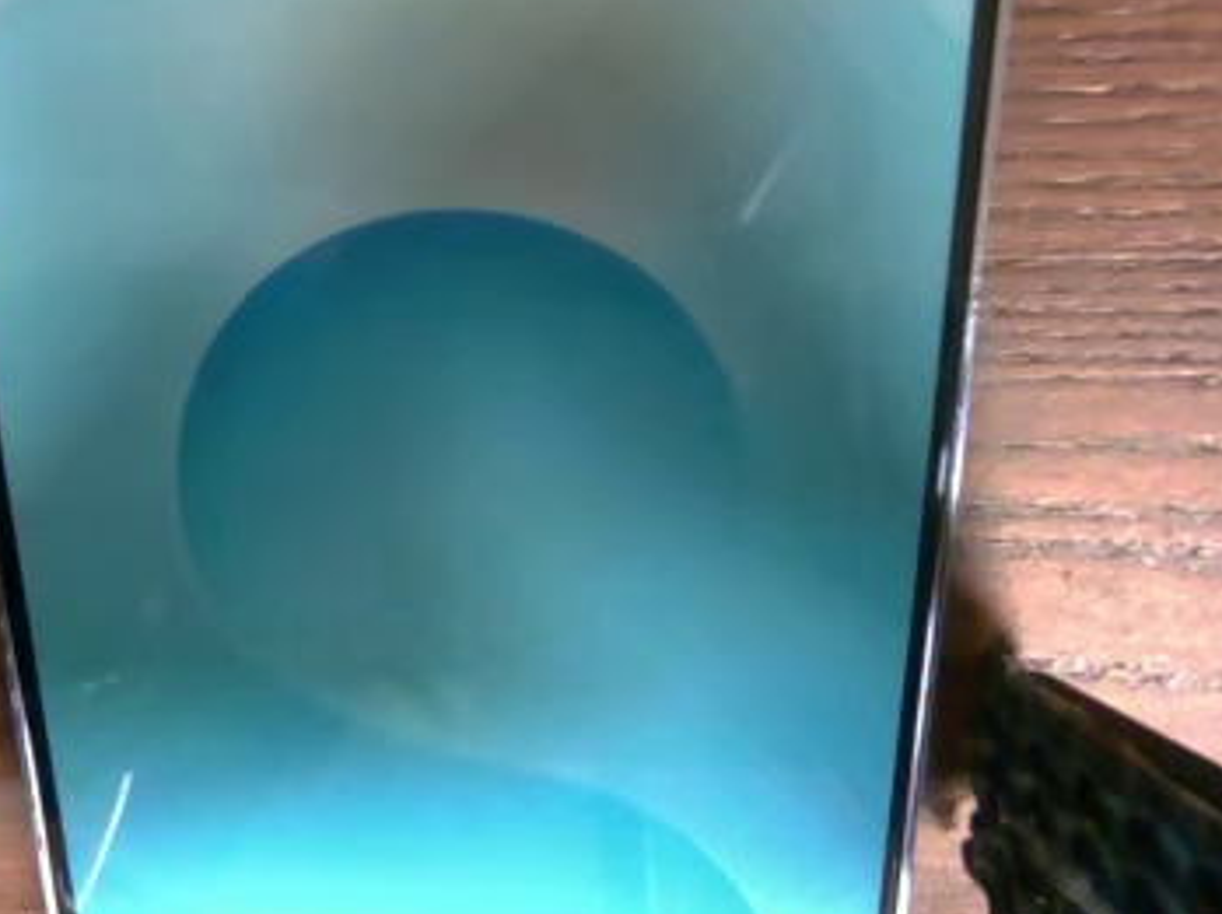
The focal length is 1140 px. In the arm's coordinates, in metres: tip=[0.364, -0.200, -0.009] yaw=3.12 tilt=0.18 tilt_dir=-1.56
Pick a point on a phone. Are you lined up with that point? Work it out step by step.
Phone: at (456, 75)
Where the gripper would land: (460, 735)
Gap right in the picture ≈ 0.000 m
Gap up in the picture ≈ 0.054 m
Picture right, in the arm's axes = (cos(yaw), sin(yaw)) = (cos(3.12), sin(3.12)) = (-1.000, 0.022)
Picture up, in the arm's axes = (-sin(yaw), cos(yaw)) = (-0.022, -1.000)
Move = gap right × picture right + gap up × picture up = 0.000 × (-1.000, 0.022) + 0.054 × (-0.022, -1.000) = (-0.001, -0.054) m
New position = tip + move = (0.364, -0.200) + (-0.001, -0.054) = (0.363, -0.254) m
Length of the move = √((-0.001)² + (-0.054)²) = 0.054 m
Lined up (within 0.02 m)? 0.054 ≥ 0.02, so no
